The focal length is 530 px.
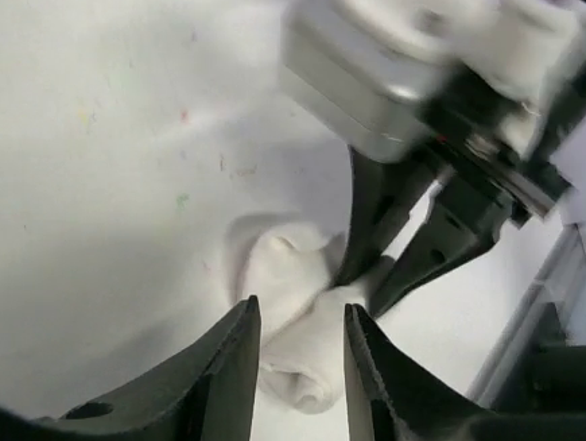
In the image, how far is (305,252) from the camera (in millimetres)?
252

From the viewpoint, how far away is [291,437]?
252 millimetres

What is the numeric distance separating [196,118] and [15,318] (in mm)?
117

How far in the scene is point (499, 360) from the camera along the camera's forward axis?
0.43m

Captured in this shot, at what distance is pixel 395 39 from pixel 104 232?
136 millimetres

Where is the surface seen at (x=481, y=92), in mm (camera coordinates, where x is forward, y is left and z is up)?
(124, -45, 30)

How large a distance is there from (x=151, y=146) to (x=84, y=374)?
0.10m

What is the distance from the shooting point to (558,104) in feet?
0.62

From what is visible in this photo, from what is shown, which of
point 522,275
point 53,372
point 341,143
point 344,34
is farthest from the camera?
point 522,275

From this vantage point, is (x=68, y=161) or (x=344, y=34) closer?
(x=344, y=34)

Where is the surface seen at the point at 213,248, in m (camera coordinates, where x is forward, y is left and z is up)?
(0.241, 0.036, -0.013)

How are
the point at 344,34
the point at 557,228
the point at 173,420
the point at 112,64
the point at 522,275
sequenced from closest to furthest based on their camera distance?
the point at 173,420 < the point at 344,34 < the point at 112,64 < the point at 522,275 < the point at 557,228

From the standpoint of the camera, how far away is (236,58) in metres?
0.28

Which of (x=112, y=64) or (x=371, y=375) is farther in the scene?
(x=112, y=64)

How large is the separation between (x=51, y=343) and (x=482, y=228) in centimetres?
15.3

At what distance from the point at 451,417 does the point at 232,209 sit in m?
0.20

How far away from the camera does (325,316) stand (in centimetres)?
25.1

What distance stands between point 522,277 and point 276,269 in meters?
0.35

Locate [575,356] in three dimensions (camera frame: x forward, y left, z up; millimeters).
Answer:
(434, -244, -117)

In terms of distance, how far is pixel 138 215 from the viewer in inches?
8.56

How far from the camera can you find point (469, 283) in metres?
0.42

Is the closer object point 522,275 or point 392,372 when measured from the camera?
point 392,372

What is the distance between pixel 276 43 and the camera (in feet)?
0.98
